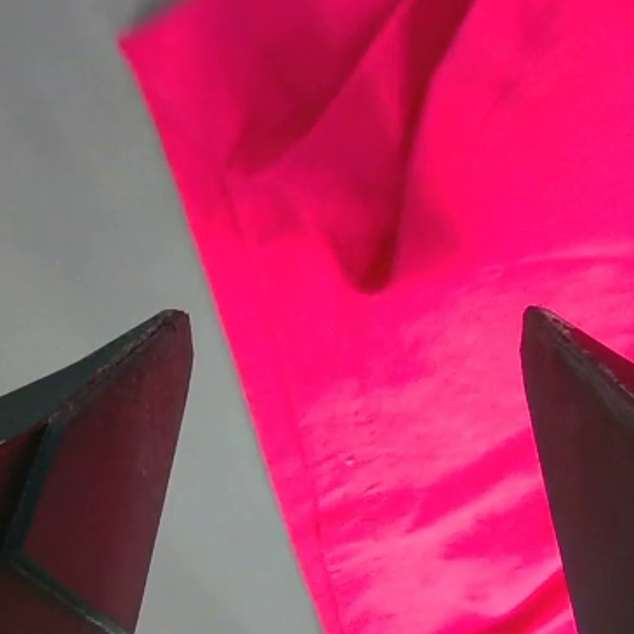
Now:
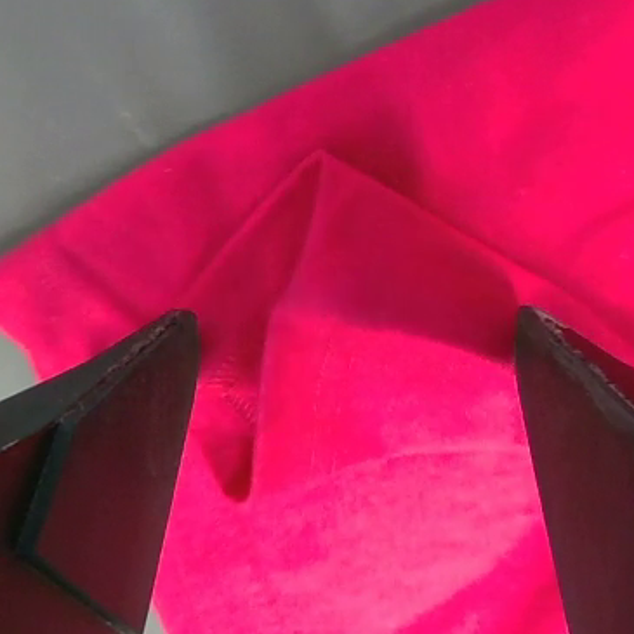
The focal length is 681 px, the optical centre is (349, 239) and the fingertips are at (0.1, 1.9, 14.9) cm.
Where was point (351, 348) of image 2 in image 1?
[500, 144]
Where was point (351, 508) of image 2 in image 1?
[464, 322]
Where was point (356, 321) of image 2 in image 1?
[512, 106]
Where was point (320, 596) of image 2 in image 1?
[418, 416]
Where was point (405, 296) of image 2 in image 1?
[562, 82]
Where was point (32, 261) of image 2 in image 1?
[174, 29]
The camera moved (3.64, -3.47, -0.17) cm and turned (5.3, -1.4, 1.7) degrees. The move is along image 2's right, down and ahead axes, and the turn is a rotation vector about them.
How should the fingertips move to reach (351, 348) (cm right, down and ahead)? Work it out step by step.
In image 1: (500, 144)
Lens distortion: small
With the camera's turn undone = (500, 144) rotated by (-5.3, 1.4, -1.7) degrees = (514, 203)
Disparity in x = 514 - 351 = 163 px
Pixels from centre = 514 - 349 = 165 px
Depth = (focal length × move right - pixels from centre × move ahead) / disparity = (681 × 3.64 - 165 × (-0.17)) / 163 = (2478.84 - (-28.05)) / 163 = 2506.89 / 163 = 15.4 cm
Right of the camera = (x - centre x) × depth / focal length = (351 - 349) × 15.4 / 681 = 0.0 cm
Down from the camera = (y - centre y) × depth / focal length = (348 - 239) × 15.4 / 681 = 2.5 cm
From the fingertips = (right, down, depth) - fingertips = (0.0, 2.5, 15.4) - (0.1, 1.9, 14.9) = (-0.1, 0.6, 0.5) cm
Between the fingers? yes
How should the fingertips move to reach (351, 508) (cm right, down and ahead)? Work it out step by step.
In image 1: (464, 322)
Lens distortion: small
With the camera's turn undone = (464, 322) rotated by (-5.3, 1.4, -1.7) degrees = (487, 384)
Disparity in x = 487 - 351 = 136 px
Pixels from centre = 487 - 349 = 138 px
Depth = (focal length × move right - pixels from centre × move ahead) / disparity = (681 × 3.64 - 138 × (-0.17)) / 136 = (2478.84 - (-23.46)) / 136 = 2502.3 / 136 = 18.4 cm
Right of the camera = (x - centre x) × depth / focal length = (351 - 349) × 18.4 / 681 = 0.1 cm
Down from the camera = (y - centre y) × depth / focal length = (508 - 239) × 18.4 / 681 = 7.3 cm
From the fingertips = (right, down, depth) - fingertips = (0.1, 7.3, 18.4) - (0.1, 1.9, 14.9) = (0.0, 5.4, 3.5) cm
Between the fingers? no
